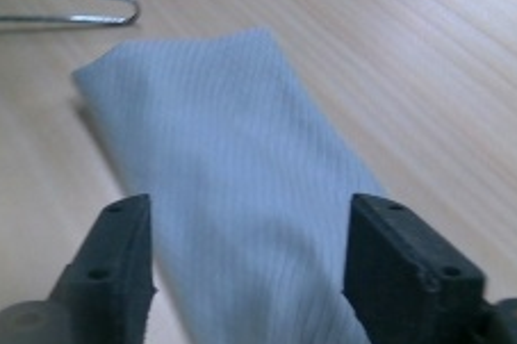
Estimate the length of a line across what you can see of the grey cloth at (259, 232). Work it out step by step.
True size ≈ 7.4 cm
Edge pixels: (166, 275), (374, 180)
Apparent size = √((374 - 166)² + (275 - 180)²) = 229 px
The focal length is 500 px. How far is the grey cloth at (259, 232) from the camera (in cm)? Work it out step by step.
Depth = focal length × true size / apparent size = 500 × 7.4 / 229 = 16.2 cm
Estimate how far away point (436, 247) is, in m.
0.079
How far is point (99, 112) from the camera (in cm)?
17.8
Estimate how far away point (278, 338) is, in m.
0.127
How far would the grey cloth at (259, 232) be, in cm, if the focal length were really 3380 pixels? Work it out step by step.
Depth = focal length × true size / apparent size = 3380 × 7.4 / 229 = 109.2 cm
